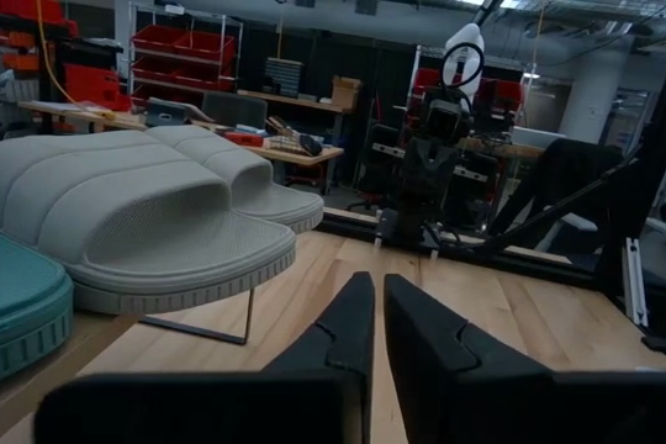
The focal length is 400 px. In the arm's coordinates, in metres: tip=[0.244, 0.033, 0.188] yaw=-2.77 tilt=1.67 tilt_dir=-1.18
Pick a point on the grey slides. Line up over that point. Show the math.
Grey slides: pixel (142, 211)
Where the gripper would land: below the picture
Offset right in the picture ~ -0.102 m
Offset up in the picture ~ 0.079 m
Picture right, in the arm's axes = (cos(yaw), sin(yaw)) = (cos(-2.77), sin(-2.77)) = (-0.932, -0.363)
Picture up, in the arm's axes = (-sin(yaw), cos(yaw)) = (0.363, -0.932)
Move = offset right * picture right + offset up * picture up = -0.102 * (-0.932, -0.363) + 0.079 * (0.363, -0.932) = (0.124, -0.037) m
Goal = tip + move = (0.244, 0.033) + (0.124, -0.037) = (0.368, -0.004) m
Length of the move = sqrt(0.124**2 + (-0.037)**2) = 0.129 m
Lined up before moving (within 0.02 m)? 0.129 >= 0.02, so no
